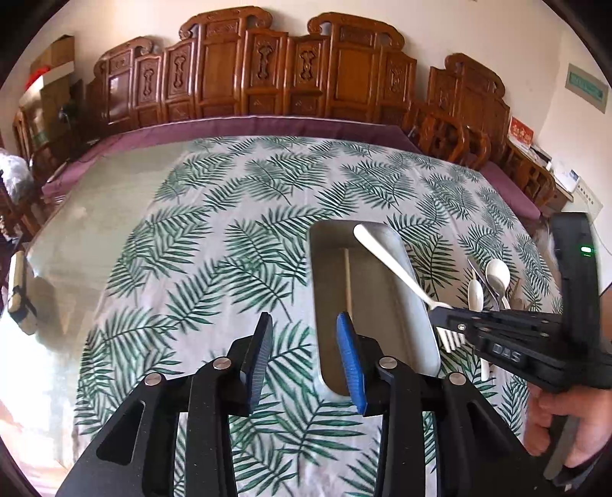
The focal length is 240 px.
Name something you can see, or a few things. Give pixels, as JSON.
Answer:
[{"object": "grey metal tray", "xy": [316, 275]}, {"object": "silver fork", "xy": [390, 260]}]

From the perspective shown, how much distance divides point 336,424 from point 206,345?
16.2 cm

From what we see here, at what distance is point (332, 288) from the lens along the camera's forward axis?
0.963 feet

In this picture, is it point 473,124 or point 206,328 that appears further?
point 473,124

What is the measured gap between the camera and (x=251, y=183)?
427 mm

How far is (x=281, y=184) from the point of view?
43.2cm

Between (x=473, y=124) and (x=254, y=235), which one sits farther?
(x=473, y=124)

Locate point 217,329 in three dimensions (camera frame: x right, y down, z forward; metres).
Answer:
(-0.100, 0.078, 0.246)

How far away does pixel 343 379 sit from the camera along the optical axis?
0.221 m

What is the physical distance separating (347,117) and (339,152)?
2.405 feet

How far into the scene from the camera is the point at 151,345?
21.9 centimetres

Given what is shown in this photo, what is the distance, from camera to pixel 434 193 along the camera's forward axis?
0.475 m

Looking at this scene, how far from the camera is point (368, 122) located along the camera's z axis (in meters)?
1.085

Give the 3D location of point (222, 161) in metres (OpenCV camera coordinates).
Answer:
(-0.189, -0.225, 0.479)

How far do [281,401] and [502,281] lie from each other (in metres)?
0.404

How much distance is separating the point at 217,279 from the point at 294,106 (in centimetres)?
111.1

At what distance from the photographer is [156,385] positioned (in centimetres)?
6.5
